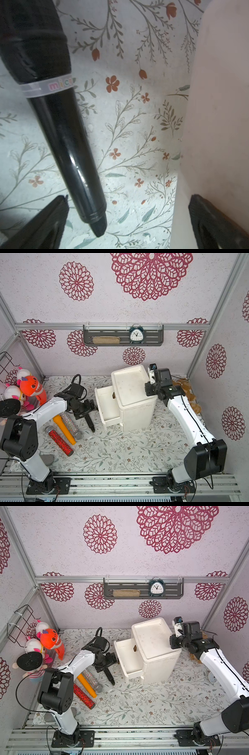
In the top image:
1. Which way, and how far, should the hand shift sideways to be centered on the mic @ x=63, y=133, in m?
0.055 m left.
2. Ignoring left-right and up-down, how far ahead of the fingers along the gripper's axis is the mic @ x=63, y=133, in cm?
3.4 cm.
